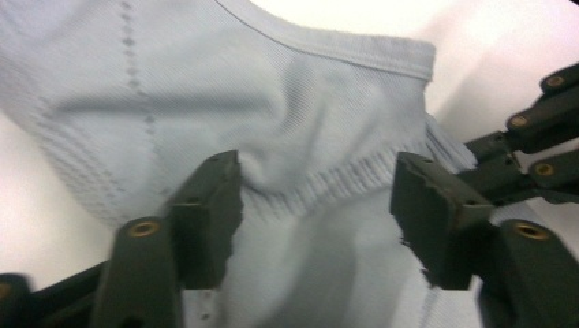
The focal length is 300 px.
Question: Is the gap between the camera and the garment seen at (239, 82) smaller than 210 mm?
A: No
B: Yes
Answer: B

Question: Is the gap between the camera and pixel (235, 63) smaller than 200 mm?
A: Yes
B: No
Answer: A

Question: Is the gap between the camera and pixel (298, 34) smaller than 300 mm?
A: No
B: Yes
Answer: B

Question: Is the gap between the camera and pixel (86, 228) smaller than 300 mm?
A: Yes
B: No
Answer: A

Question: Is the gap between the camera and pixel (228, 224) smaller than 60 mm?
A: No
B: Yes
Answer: A

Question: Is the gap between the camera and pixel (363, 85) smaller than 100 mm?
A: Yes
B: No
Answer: B

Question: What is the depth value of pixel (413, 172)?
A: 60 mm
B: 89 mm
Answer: B

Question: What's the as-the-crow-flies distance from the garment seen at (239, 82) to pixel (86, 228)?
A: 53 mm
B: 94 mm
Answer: B

